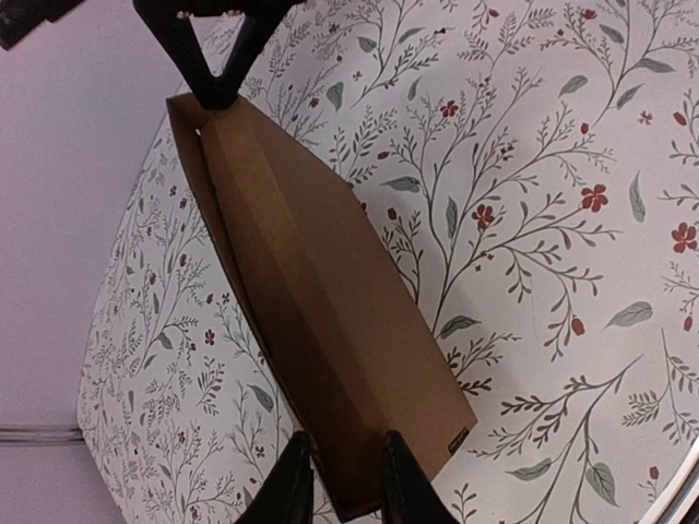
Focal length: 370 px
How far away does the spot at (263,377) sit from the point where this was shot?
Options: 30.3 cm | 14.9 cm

30.3 cm

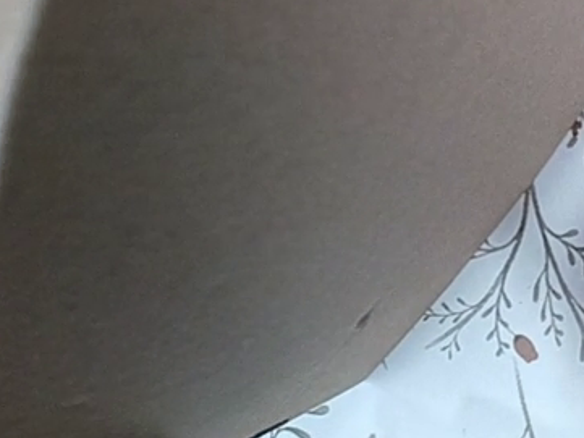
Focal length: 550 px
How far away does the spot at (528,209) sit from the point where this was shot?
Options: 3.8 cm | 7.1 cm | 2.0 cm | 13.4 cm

13.4 cm

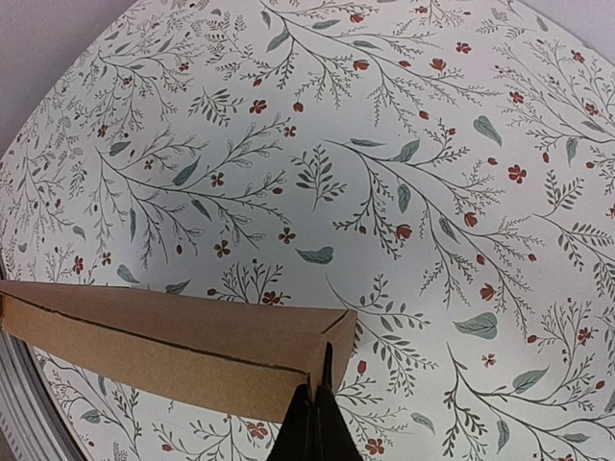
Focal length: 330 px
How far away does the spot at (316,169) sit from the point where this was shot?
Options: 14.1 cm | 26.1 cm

26.1 cm

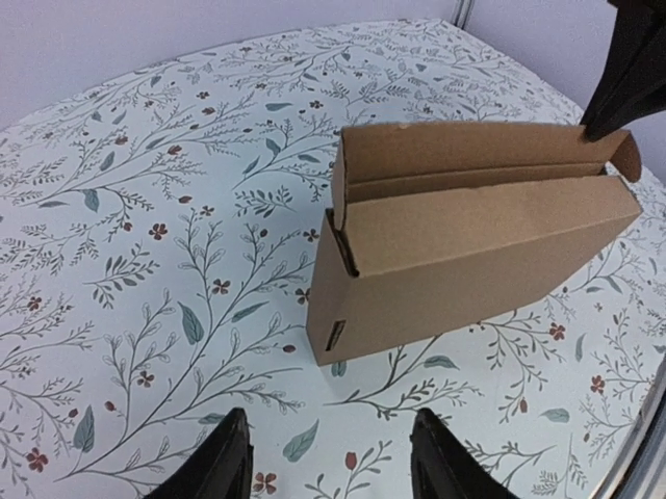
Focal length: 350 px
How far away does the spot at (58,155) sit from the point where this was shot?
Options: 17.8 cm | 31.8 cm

31.8 cm

